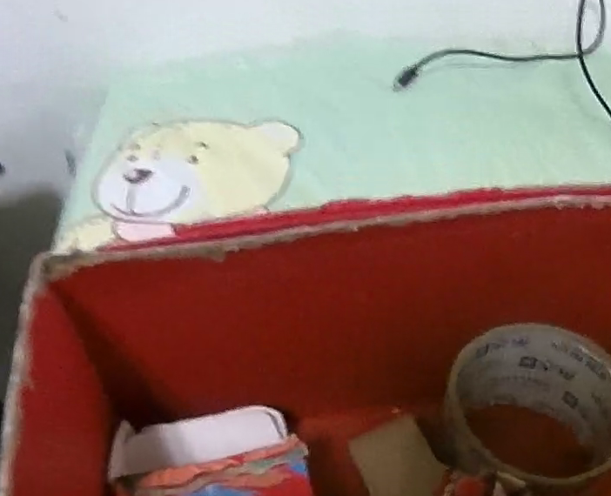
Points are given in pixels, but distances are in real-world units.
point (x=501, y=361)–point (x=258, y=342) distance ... 11.3 cm
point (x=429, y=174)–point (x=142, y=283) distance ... 27.5 cm
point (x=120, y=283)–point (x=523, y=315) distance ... 16.8 cm
